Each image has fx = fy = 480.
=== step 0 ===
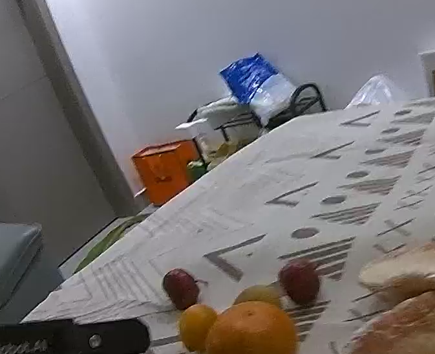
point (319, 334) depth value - 23.0 cm.
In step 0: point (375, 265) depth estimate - 23.0 cm.
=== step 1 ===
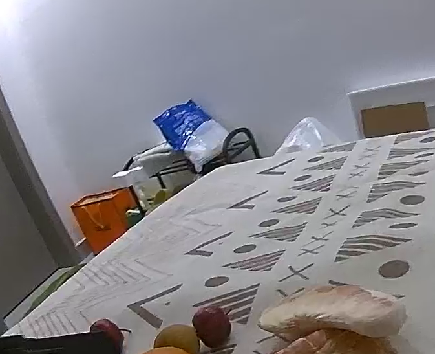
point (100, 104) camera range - 249.1 cm.
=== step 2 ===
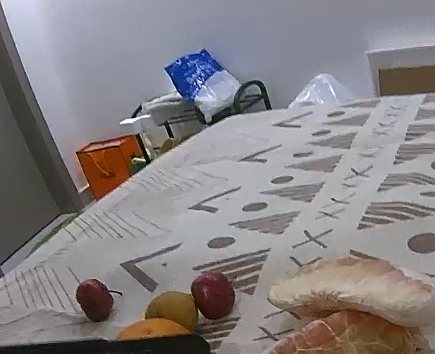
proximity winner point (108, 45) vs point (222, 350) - Point (222, 350).
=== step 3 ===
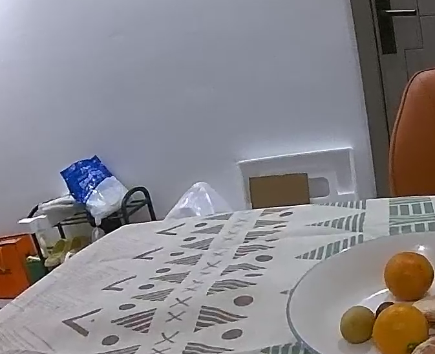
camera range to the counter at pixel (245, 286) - 46.0 cm.
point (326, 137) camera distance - 184.8 cm.
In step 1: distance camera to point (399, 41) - 158.1 cm.
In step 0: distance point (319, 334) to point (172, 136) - 253.1 cm.
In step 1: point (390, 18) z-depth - 156.9 cm.
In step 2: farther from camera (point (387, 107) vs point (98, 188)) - Point (98, 188).
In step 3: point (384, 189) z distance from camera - 180.3 cm.
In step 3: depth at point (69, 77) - 223.2 cm.
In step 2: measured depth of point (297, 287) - 21.1 cm.
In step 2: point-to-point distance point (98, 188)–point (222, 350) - 262.8 cm.
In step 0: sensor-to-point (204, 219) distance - 42.2 cm.
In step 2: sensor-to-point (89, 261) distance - 36.3 cm.
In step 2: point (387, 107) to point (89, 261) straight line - 31.1 cm.
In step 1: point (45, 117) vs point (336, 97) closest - Point (336, 97).
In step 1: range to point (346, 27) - 166.9 cm.
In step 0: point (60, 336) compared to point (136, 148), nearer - Point (60, 336).
